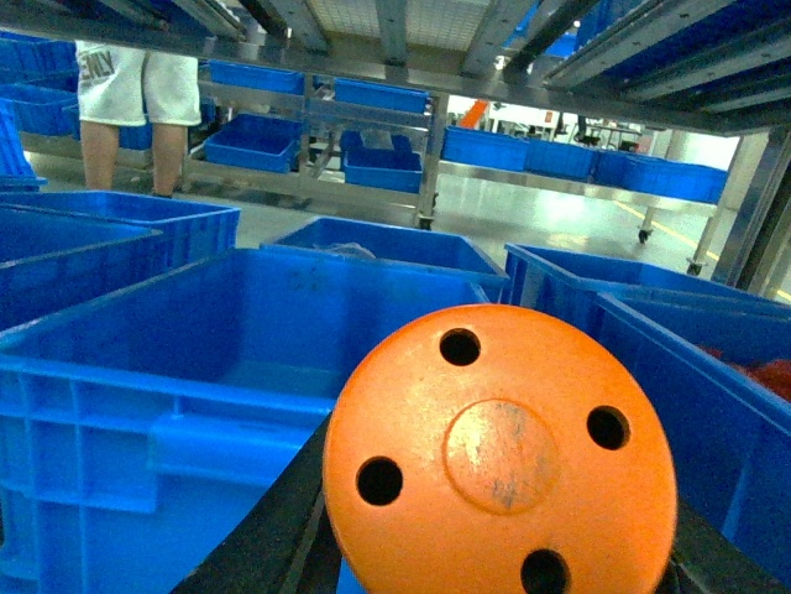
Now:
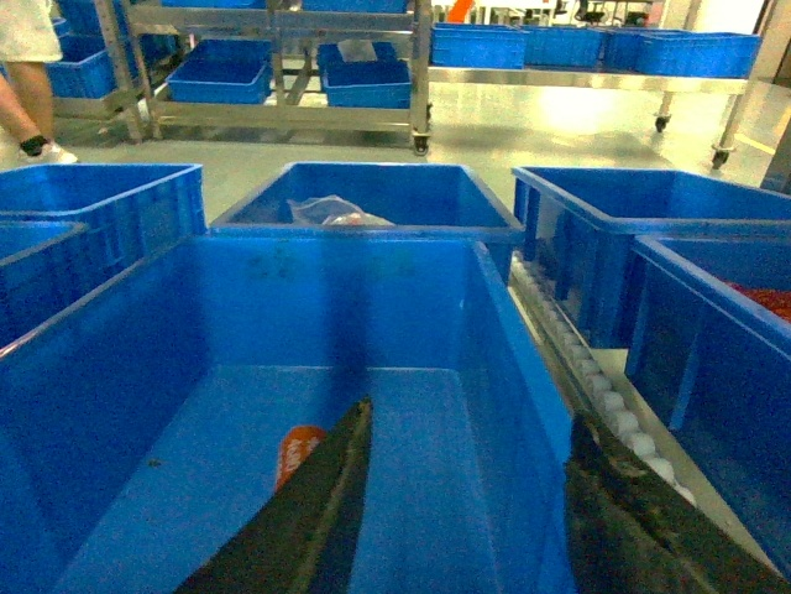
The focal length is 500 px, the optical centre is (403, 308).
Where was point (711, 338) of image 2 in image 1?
[646, 363]
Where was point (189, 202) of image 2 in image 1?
[226, 237]
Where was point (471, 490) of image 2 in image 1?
hidden
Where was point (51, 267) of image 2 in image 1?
[134, 257]
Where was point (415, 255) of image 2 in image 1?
[422, 285]
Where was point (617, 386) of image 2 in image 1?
hidden
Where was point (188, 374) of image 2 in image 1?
[225, 358]
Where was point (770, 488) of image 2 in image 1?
[681, 473]
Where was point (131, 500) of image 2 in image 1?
hidden
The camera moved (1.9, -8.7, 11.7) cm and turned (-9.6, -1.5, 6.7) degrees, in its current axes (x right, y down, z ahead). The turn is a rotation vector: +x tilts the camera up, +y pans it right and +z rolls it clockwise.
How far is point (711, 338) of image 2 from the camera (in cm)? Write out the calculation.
Match in image 1: (646, 363)
Lens distortion: small
Without the rotation = (646, 363) rotated by (9.6, 1.5, -6.7) degrees = (662, 249)
Disparity in y = 249 − 338 = -89 px
Pixels from centre = 249 − 308 = -59 px
Depth = (focal length × move down − pixels from centre × move ahead) ÷ disparity = (500 × (-8.7) − (-59) × 11.7) ÷ (-89) = (-4350 − (-690.3)) ÷ (-89) = -3659.7 ÷ (-89) = 41.1 cm
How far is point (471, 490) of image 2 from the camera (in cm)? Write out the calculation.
Match in image 1: hidden, so can't triangulate
Depth ≈ 40.7 cm
